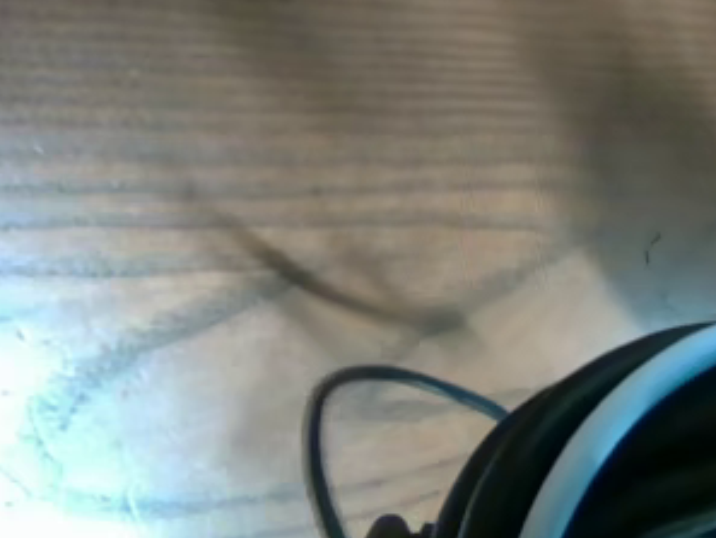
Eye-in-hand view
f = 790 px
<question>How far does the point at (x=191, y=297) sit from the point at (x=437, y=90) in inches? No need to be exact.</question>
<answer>4 in</answer>
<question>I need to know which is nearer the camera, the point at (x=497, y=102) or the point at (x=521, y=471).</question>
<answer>the point at (x=521, y=471)</answer>
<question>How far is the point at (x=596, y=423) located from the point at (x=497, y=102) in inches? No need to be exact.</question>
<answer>7 in</answer>
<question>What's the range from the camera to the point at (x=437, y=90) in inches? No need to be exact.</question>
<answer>9 in</answer>
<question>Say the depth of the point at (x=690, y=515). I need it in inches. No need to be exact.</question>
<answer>3 in</answer>
